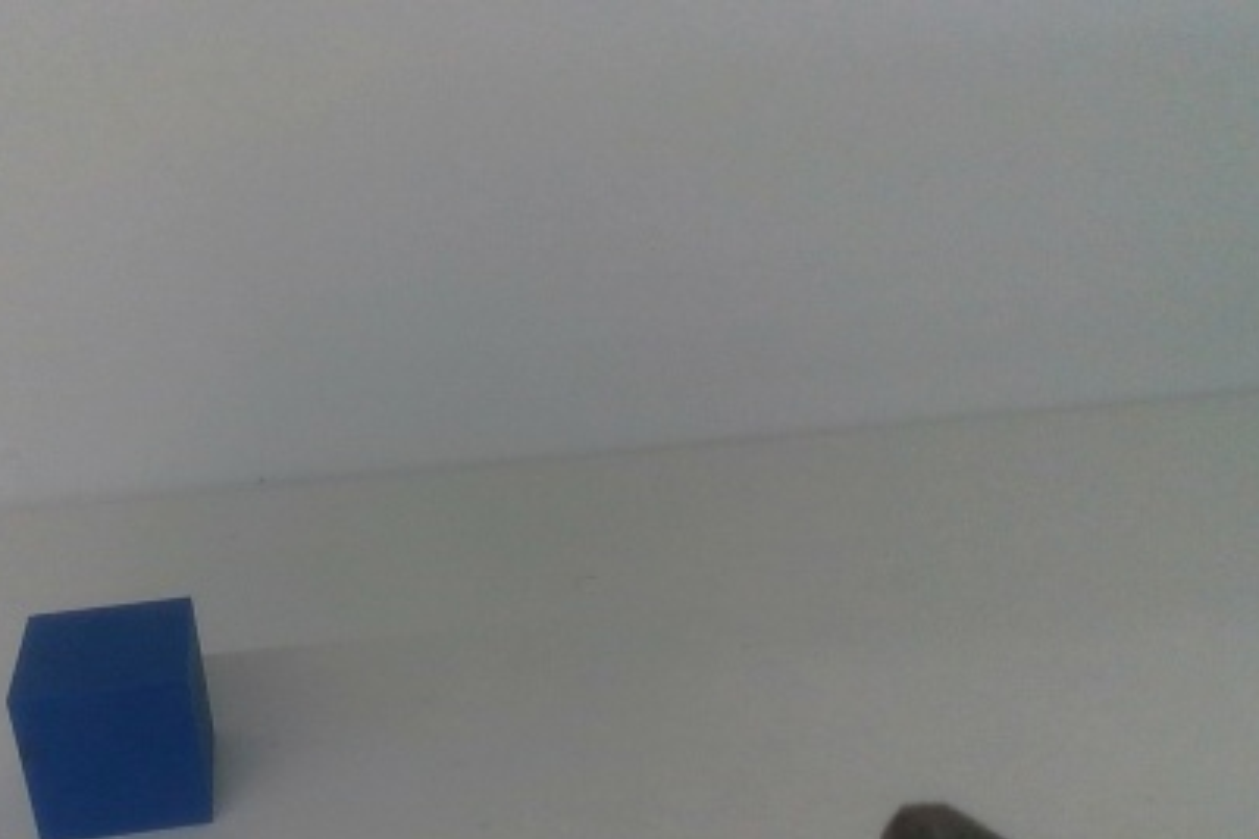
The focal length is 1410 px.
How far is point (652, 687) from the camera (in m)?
0.470
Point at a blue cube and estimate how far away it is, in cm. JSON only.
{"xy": [114, 721], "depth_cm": 40.1}
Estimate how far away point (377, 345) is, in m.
0.616
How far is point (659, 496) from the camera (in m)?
0.605
